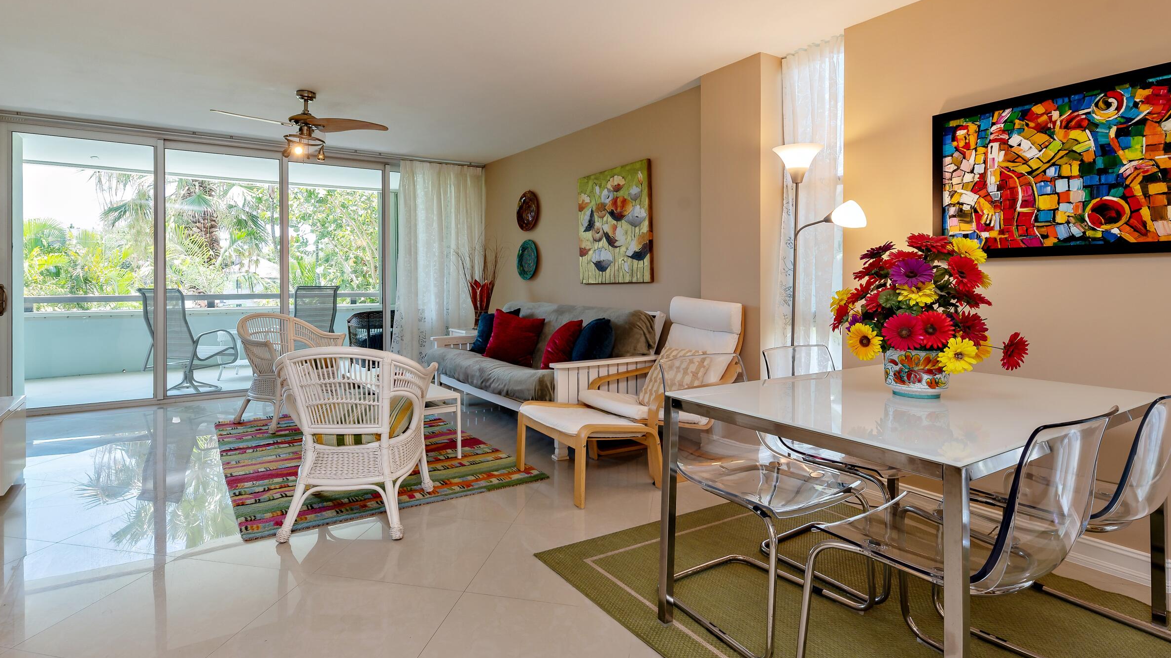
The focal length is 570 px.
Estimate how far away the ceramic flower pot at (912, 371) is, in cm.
188.0
